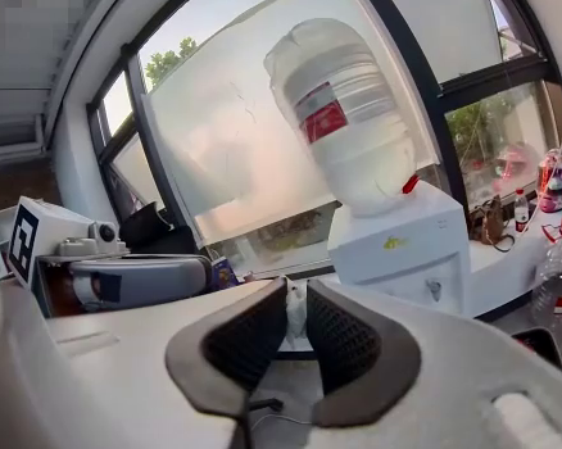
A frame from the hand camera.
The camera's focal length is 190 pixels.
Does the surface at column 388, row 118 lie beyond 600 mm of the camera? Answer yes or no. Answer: No
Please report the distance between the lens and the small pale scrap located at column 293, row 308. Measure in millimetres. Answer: About 106 mm
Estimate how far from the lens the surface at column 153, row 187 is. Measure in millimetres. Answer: About 1509 mm
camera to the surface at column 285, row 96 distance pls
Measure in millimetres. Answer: About 389 mm
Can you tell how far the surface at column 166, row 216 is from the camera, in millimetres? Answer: About 1347 mm
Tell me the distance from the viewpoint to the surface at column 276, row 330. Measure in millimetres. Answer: About 98 mm
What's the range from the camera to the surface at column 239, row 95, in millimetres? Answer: About 928 mm
